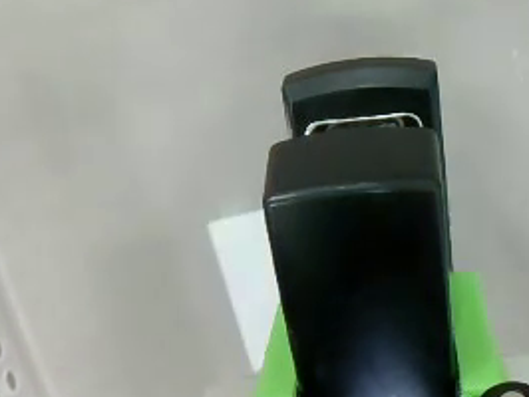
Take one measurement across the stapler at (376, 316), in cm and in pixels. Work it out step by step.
True span: about 2.6 cm
Opposite edges: (285, 323), (451, 311)
Span in pixels = sqrt((451 - 285)^2 + (323 - 311)^2) = 166 px
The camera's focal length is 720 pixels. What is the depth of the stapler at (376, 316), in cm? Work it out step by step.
Distance from the camera = focal length * true span / span in pixels = 720 * 2.6 / 166 = 11.3 cm
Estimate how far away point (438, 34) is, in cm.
20.2
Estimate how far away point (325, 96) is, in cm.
13.9
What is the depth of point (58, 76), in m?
0.205
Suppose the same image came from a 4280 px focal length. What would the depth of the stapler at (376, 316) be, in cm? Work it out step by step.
Distance from the camera = focal length * true span / span in pixels = 4280 * 2.6 / 166 = 67.0 cm
